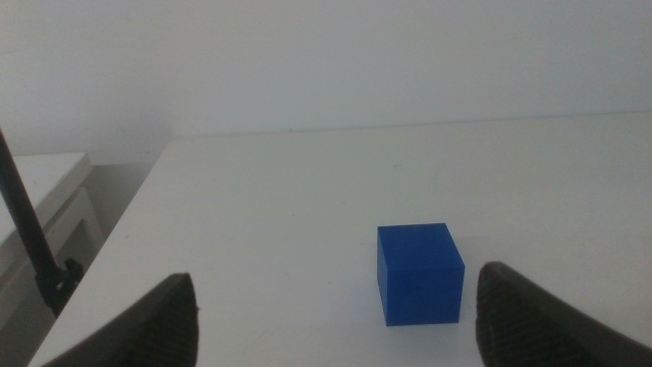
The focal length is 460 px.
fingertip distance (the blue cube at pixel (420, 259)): 19 centimeters.
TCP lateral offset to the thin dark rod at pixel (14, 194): Left: 26 centimeters.
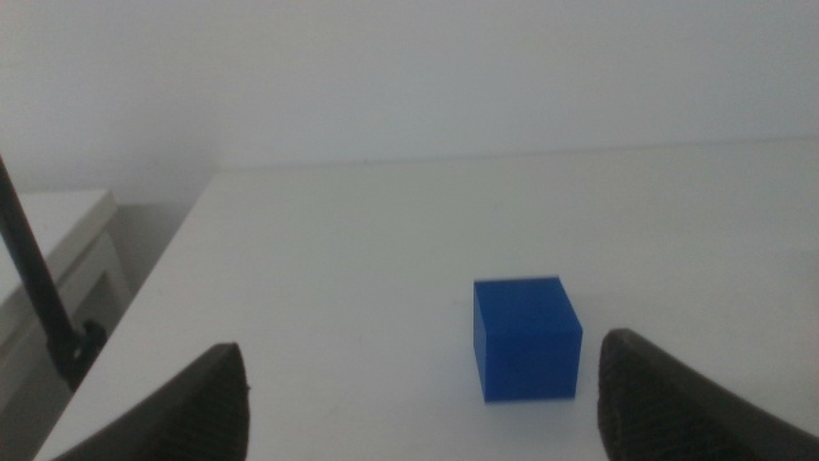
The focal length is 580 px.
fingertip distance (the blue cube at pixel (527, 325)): 19 centimeters.
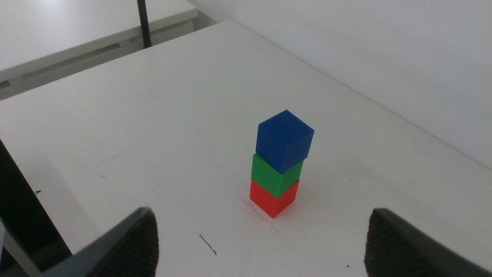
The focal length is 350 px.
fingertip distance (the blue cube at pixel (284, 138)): 30 centimeters.
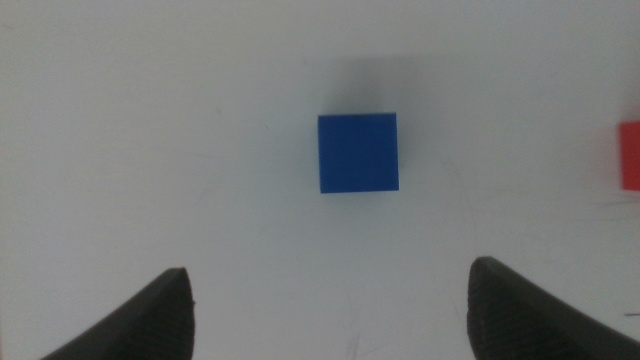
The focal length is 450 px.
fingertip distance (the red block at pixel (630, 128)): 31 centimeters.
